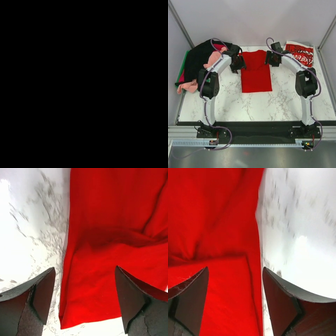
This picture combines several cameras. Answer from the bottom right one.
- Which side of the fingers is the red cloth seen at (195, 220) on, and how far over? Roughly is fine.
- Left by 6 cm.
- How far in front of the tool tip does the red cloth seen at (195, 220) sit along the tool axis, ignoring sideways offset? Roughly is fine.
- 10 cm.
